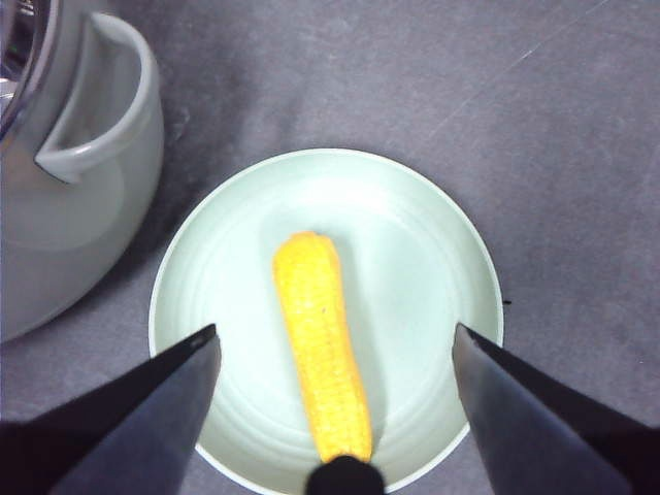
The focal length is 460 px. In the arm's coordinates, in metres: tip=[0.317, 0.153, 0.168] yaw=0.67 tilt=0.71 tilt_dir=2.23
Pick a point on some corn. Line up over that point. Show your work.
Corn: at (305, 263)
Going straight down, the gripper lands at: (332, 369)
Gap right in the image ≈ -0.016 m
Gap up in the image ≈ 0.056 m
Image right, in the arm's axes = (cos(yaw), sin(yaw)) = (cos(0.67), sin(0.67)) = (0.784, 0.621)
Image up, in the arm's axes = (-sin(yaw), cos(yaw)) = (-0.621, 0.784)
Move = gap right × image right + gap up × image up = -0.016 × (0.784, 0.621) + 0.056 × (-0.621, 0.784) = (-0.047, 0.034) m
New position = tip + move = (0.317, 0.153) + (-0.047, 0.034) = (0.270, 0.187) m
Distance to move = √((-0.047)² + 0.034²) = 0.058 m
Lined up before the move (within 0.02 m)? 0.058 ≥ 0.02, so no
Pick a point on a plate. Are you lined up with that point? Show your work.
Plate: at (418, 272)
Going straight down, the gripper lands at: (332, 369)
Gap right in the image ≈ 0.053 m
Gap up in the image ≈ 0.061 m
Image right, in the arm's axes = (cos(yaw), sin(yaw)) = (cos(0.67), sin(0.67)) = (0.784, 0.621)
Image up, in the arm's axes = (-sin(yaw), cos(yaw)) = (-0.621, 0.784)
Move = gap right × image right + gap up × image up = 0.053 × (0.784, 0.621) + 0.061 × (-0.621, 0.784) = (0.004, 0.081) m
New position = tip + move = (0.317, 0.153) + (0.004, 0.081) = (0.321, 0.234) m
Distance to move = √(0.004² + 0.081²) = 0.081 m
Lined up (within 0.02 m)? 0.081 ≥ 0.02, so no
